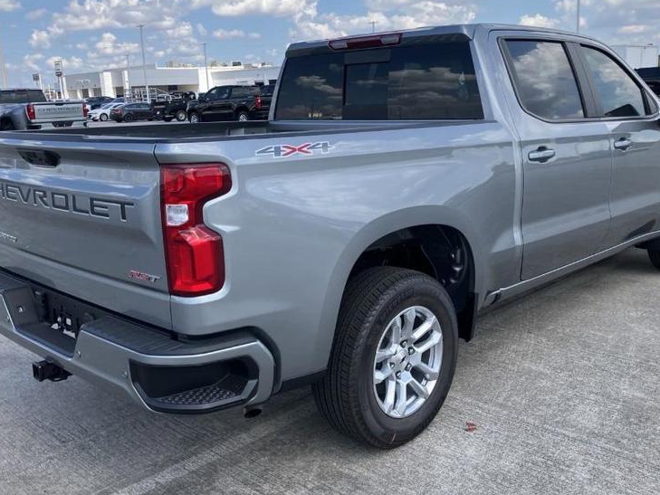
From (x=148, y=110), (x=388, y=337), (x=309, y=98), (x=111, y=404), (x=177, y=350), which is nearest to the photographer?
(x=177, y=350)

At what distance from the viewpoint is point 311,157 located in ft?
9.08

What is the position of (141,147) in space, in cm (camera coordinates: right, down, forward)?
(-66, -35, 254)

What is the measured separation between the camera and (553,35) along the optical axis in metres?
4.35

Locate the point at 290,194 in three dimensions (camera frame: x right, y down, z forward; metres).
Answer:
(-0.15, -0.20, 2.70)

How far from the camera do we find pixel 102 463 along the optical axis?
10.9ft

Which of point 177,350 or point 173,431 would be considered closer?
point 177,350

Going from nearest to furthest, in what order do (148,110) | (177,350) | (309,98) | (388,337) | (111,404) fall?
(177,350)
(388,337)
(111,404)
(309,98)
(148,110)

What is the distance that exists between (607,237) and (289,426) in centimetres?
249

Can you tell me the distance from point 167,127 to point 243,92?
2884cm

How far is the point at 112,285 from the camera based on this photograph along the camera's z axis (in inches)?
111

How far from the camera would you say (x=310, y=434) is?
3480 mm

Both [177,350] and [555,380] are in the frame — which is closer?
[177,350]

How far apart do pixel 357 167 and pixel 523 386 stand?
5.59 feet

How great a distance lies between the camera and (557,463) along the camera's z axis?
3.12 metres

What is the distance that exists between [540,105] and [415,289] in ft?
5.10

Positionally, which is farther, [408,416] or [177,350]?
[408,416]

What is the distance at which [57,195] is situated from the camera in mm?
2982

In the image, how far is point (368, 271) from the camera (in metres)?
3.24

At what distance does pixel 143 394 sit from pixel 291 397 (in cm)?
139

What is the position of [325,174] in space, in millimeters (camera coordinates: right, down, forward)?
(-18, -287, 2821)

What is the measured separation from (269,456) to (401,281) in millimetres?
1005

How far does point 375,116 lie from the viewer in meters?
4.27
